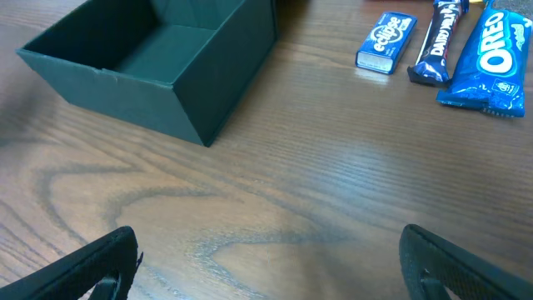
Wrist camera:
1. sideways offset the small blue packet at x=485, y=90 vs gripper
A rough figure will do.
18 centimeters right.
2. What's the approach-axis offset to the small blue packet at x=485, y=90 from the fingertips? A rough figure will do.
Approx. 15 centimeters.
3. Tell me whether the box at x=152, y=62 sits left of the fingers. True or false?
True.
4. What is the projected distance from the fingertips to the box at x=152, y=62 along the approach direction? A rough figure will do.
Approx. 29 centimeters.
